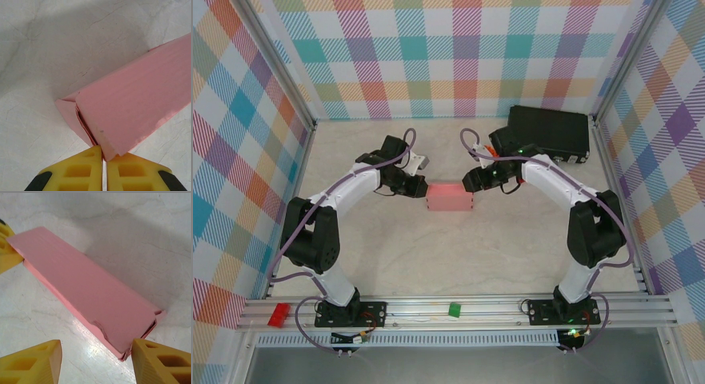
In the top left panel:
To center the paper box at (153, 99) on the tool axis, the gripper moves 2.8 centimetres to the right and 3.2 centimetres up.
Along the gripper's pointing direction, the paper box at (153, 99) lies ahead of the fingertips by 1.1 centimetres.
